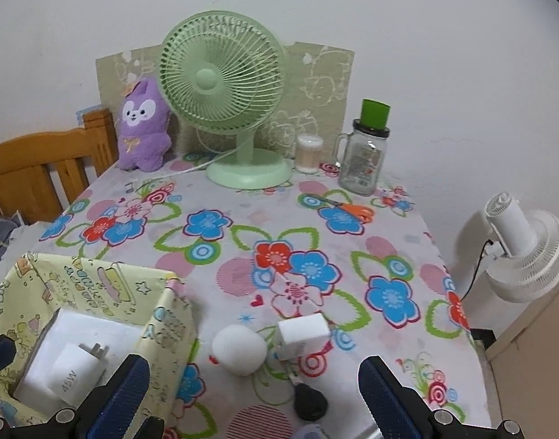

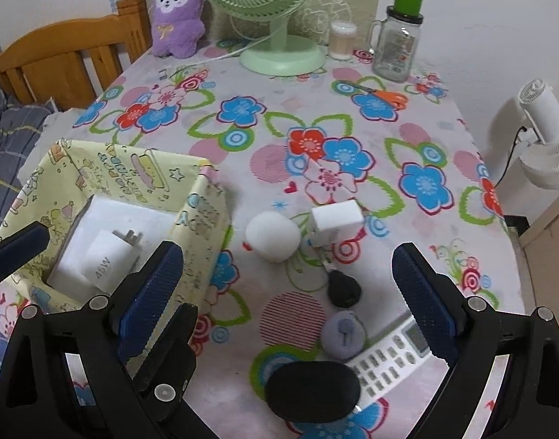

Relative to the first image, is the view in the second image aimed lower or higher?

Lower.

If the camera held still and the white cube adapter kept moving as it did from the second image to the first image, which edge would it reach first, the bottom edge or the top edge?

The bottom edge.

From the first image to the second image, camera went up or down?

Down.

